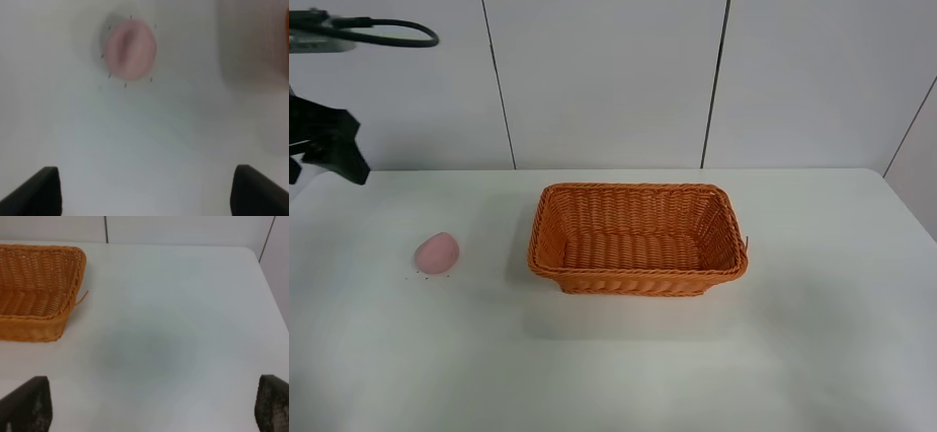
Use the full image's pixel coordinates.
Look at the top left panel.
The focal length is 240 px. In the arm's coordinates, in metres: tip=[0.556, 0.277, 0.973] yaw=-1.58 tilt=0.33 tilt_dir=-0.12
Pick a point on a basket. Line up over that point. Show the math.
Basket: pixel (288, 44)
Spot straight below the gripper: (129, 123)
Gap right in the image: about 0.241 m
Gap up in the image: about 0.125 m
Image right, in the arm's axes = (cos(yaw), sin(yaw)) = (cos(-1.58), sin(-1.58)) = (-0.009, -1.000)
Image up, in the arm's axes = (-sin(yaw), cos(yaw)) = (1.000, -0.009)
Move = gap right * image right + gap up * image up = 0.241 * (-0.009, -1.000) + 0.125 * (1.000, -0.009) = (0.123, -0.242) m
Target = tip + move = (0.556, 0.277) + (0.123, -0.242) = (0.679, 0.035) m
Length of the move = sqrt(0.123^2 + (-0.242)^2) = 0.271 m
Lined up already (within 0.02 m)? 0.271 >= 0.02, so no
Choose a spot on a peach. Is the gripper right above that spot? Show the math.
Peach: pixel (129, 50)
Spot straight below the gripper: (129, 123)
Gap right in the image: about -0.004 m
Gap up in the image: about 0.104 m
Image right, in the arm's axes = (cos(yaw), sin(yaw)) = (cos(-1.58), sin(-1.58)) = (-0.009, -1.000)
Image up, in the arm's axes = (-sin(yaw), cos(yaw)) = (1.000, -0.009)
Move = gap right * image right + gap up * image up = -0.004 * (-0.009, -1.000) + 0.104 * (1.000, -0.009) = (0.104, 0.003) m
Target = tip + move = (0.556, 0.277) + (0.104, 0.003) = (0.660, 0.280) m
Length of the move = sqrt(0.104^2 + 0.003^2) = 0.104 m
Lined up (within 0.02 m)? 0.104 >= 0.02, so no
